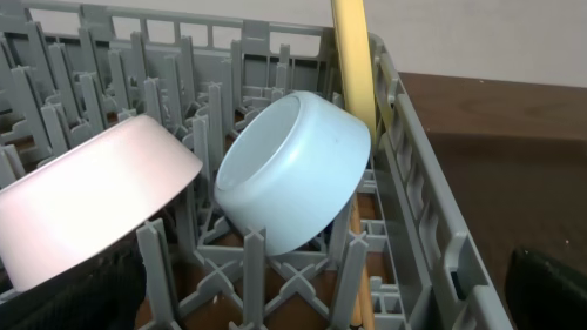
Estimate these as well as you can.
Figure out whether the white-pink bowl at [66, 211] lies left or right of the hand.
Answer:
Left.
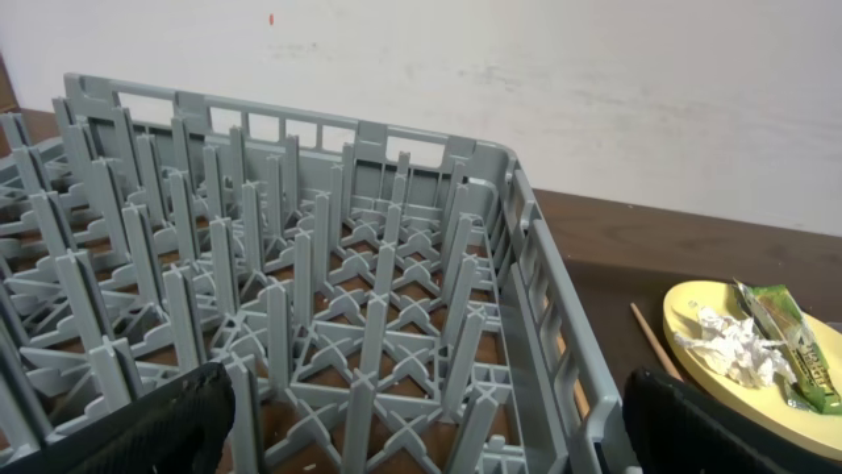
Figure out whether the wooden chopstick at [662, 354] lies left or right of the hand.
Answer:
Right.
